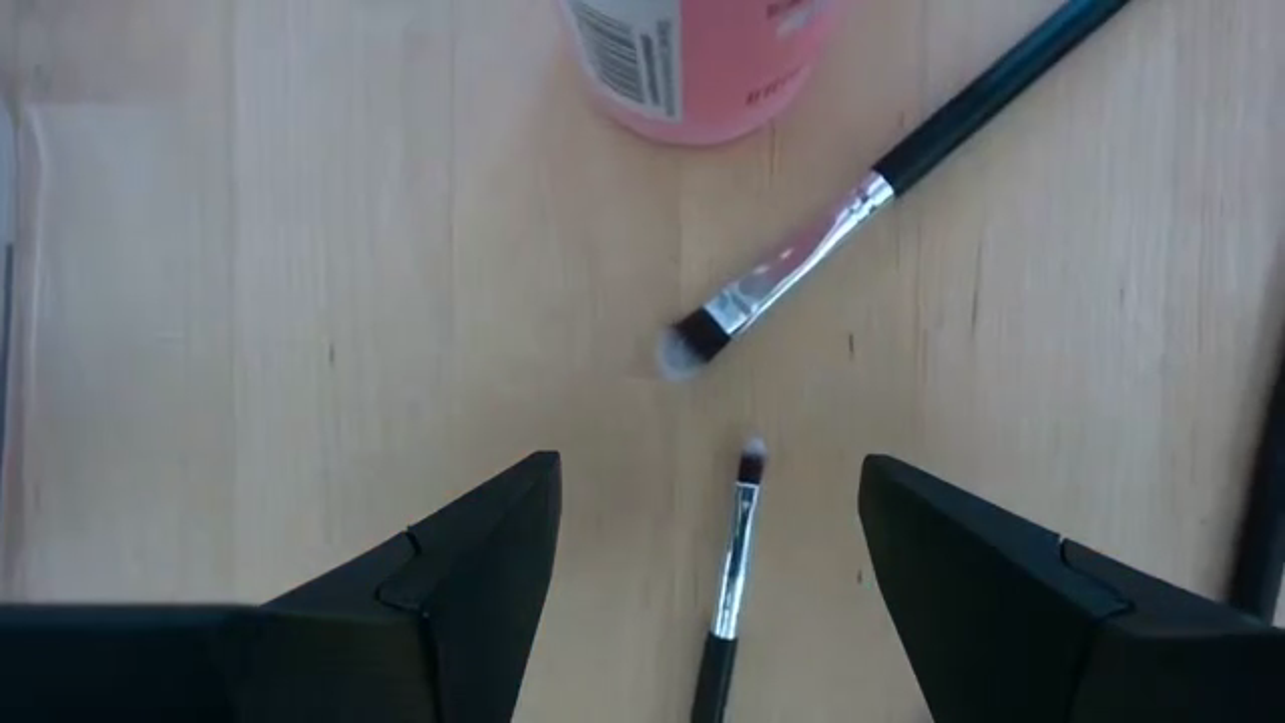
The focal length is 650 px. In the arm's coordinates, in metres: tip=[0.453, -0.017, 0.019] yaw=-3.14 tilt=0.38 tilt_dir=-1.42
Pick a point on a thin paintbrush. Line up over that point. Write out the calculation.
Thin paintbrush: at (727, 585)
Where the gripper would land: (706, 469)
Offset right in the picture ≈ 0.004 m
Offset up in the picture ≈ -0.022 m
Picture right, in the arm's axes = (cos(yaw), sin(yaw)) = (cos(-3.14), sin(-3.14)) = (-1.000, -0.002)
Picture up, in the arm's axes = (-sin(yaw), cos(yaw)) = (0.002, -1.000)
Move = offset right · picture right + offset up · picture up = 0.004 · (-1.000, -0.002) + (-0.022) · (0.002, -1.000) = (-0.004, 0.022) m
Goal = tip + move = (0.453, -0.017) + (-0.004, 0.022) = (0.449, 0.005) m
Distance to move = √((-0.004)² + 0.022²) = 0.022 m
Lined up to begin with (within 0.02 m)? 0.022 ≥ 0.02, so no
